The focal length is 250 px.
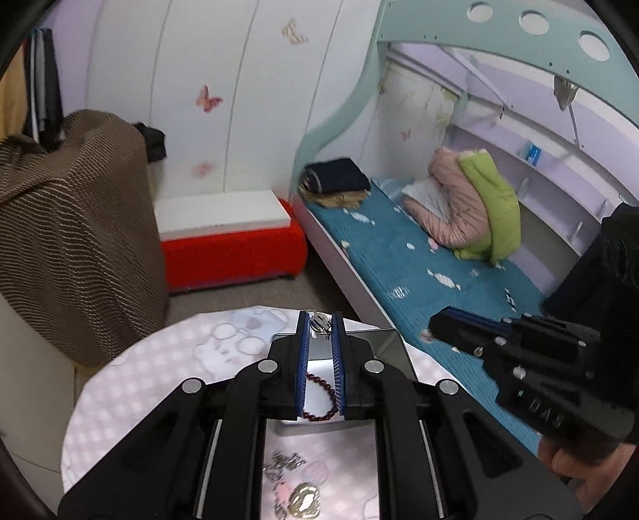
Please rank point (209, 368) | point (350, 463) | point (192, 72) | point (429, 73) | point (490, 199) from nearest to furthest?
point (350, 463), point (209, 368), point (192, 72), point (490, 199), point (429, 73)

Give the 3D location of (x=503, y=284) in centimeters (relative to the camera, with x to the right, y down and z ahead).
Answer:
(99.0, 14.7, 104.8)

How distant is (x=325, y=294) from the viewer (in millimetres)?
1343

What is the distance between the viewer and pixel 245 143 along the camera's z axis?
108.2 cm

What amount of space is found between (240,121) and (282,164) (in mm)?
342

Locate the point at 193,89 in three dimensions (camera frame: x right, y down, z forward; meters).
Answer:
(-0.560, -0.738, 0.786)

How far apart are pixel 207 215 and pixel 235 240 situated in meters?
0.184

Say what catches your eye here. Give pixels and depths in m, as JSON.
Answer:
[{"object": "round worktop", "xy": [132, 384], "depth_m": 0.193}]

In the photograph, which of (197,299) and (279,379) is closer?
(279,379)

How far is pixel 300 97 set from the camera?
40.61 inches

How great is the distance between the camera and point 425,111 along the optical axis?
52.98 inches

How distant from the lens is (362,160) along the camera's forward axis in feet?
4.722

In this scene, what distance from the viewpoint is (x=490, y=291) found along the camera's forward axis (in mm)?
975

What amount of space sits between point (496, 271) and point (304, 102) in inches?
54.43

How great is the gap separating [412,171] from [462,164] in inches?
24.94

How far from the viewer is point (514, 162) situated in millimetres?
1098

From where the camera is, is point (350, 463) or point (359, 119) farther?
point (359, 119)

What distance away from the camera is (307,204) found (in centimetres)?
122.1
